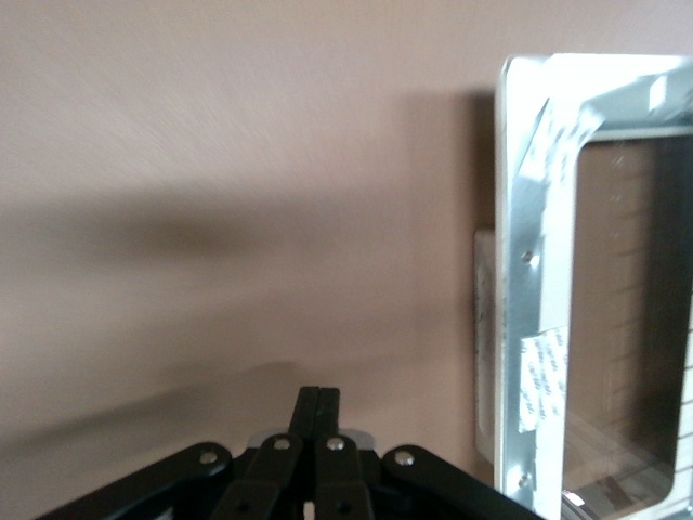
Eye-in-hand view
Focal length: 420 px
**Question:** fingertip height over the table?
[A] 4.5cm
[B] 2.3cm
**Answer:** A

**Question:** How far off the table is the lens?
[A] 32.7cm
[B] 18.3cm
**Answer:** B

